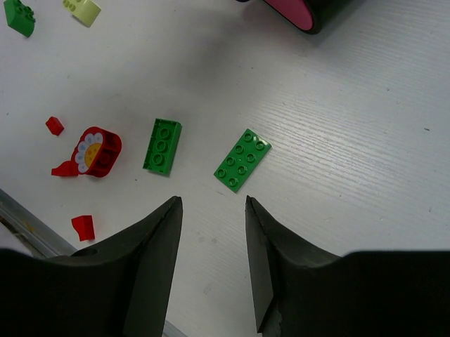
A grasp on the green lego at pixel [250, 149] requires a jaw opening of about 33 mm.
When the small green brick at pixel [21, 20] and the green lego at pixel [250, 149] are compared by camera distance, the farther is the small green brick.
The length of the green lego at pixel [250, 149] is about 63 mm.
